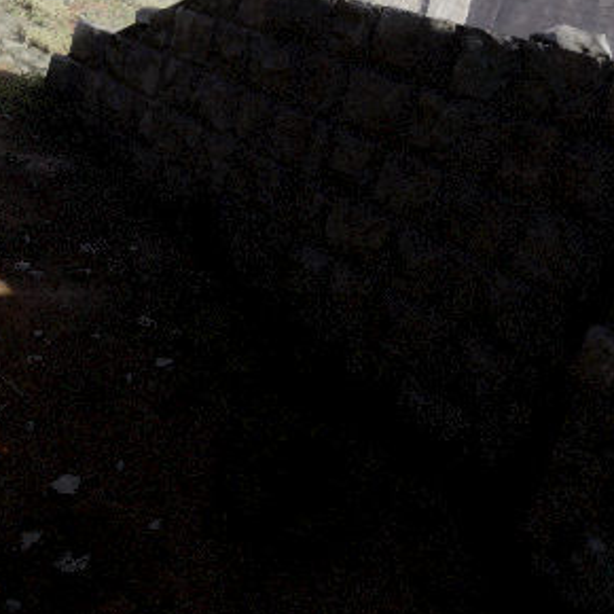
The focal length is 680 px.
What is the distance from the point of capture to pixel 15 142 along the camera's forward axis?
679 centimetres

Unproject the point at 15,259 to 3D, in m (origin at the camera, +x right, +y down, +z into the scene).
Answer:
(-2.15, -0.39, 5.18)

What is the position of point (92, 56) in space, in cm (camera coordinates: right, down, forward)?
(-233, -275, 714)

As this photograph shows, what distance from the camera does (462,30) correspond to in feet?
13.8

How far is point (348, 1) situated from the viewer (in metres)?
4.81

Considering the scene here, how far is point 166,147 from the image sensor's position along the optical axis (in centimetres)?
643

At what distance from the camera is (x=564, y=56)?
378 cm

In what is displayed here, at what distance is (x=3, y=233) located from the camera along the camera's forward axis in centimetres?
536

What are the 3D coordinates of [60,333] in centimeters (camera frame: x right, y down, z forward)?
(-159, 13, 461)

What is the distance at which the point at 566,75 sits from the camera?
379 cm

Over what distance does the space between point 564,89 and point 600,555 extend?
8.32 feet

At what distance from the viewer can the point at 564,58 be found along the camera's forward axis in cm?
378

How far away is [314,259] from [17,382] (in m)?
2.21

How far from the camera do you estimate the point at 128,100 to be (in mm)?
6797
